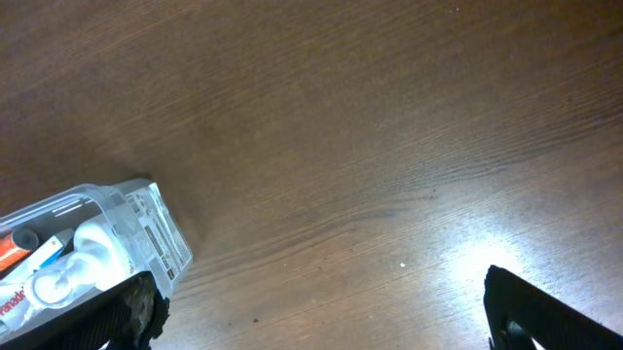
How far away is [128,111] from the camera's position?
0.33 metres

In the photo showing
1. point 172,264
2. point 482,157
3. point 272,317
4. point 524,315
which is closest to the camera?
point 524,315

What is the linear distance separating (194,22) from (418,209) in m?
0.30

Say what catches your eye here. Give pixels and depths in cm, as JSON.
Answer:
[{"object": "container", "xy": [157, 228], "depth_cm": 30.4}]

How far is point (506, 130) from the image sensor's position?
0.33 meters

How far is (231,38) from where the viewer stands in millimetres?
314

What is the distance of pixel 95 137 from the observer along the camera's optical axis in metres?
0.33

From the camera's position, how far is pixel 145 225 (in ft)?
0.95

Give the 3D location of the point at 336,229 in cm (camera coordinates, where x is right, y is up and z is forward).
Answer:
(3.0, -6.2, 34.9)

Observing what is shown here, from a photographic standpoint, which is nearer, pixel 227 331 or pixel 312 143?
pixel 312 143

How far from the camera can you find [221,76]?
320 millimetres

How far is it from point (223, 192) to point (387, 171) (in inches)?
7.01

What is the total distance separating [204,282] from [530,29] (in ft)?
1.43

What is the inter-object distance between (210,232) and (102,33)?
232mm

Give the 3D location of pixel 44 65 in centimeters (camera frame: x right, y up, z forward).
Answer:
(-27.2, 11.1, 32.1)

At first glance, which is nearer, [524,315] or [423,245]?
[524,315]

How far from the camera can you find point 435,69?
317mm

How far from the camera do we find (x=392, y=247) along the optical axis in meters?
0.35
